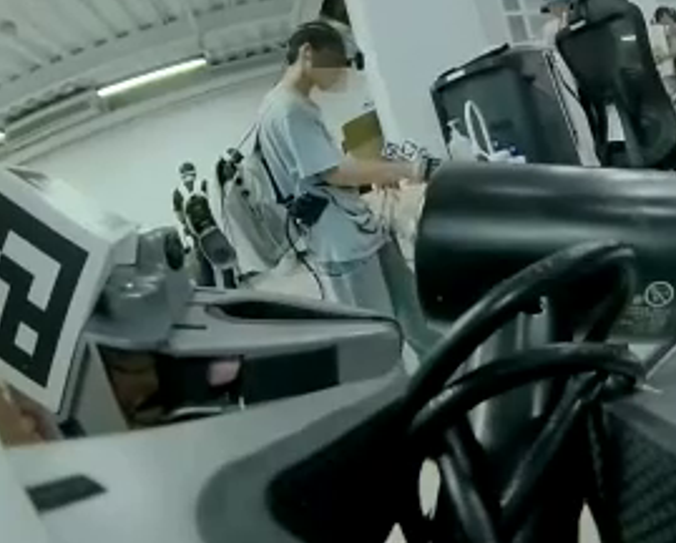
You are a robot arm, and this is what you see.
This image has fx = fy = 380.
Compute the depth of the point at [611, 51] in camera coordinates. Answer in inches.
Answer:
The camera is 39 inches from the point at [611, 51].
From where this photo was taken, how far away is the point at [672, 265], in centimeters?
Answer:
Maybe 9 centimeters.
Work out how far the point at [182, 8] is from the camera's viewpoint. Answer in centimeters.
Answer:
Maybe 328 centimeters.
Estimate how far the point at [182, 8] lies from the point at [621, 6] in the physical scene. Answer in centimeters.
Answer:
Looks like 381 centimeters.
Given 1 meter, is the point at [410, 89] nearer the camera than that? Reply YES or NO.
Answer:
NO
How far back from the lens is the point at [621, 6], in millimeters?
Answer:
833 millimeters from the camera.
